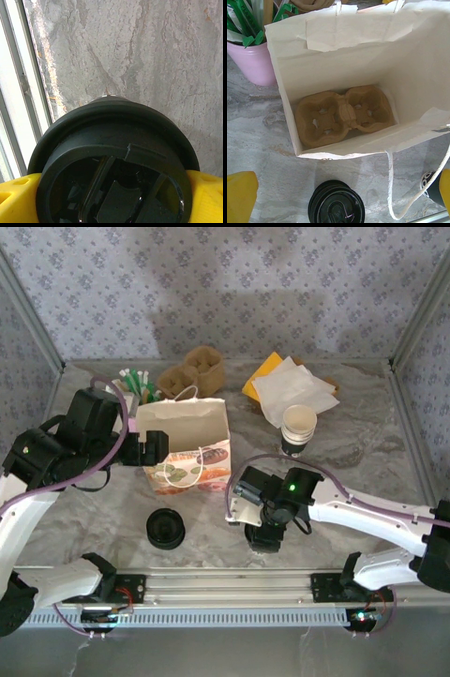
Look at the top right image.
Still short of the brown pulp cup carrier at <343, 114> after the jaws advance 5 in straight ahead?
yes
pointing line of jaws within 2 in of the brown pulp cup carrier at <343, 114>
no
